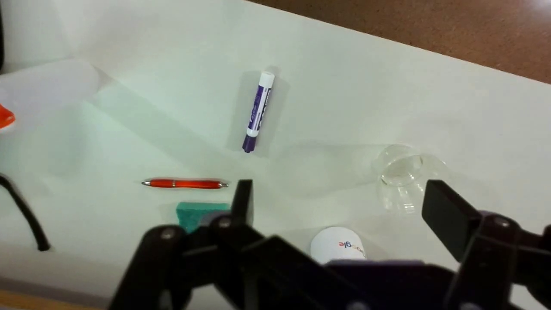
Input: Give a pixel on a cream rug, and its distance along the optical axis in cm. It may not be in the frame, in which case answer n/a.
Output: n/a
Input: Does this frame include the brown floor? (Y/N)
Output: Y
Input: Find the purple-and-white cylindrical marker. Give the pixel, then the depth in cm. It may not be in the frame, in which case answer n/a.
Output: [258, 112], 43.0cm
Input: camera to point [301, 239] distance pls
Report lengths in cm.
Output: 54.3cm
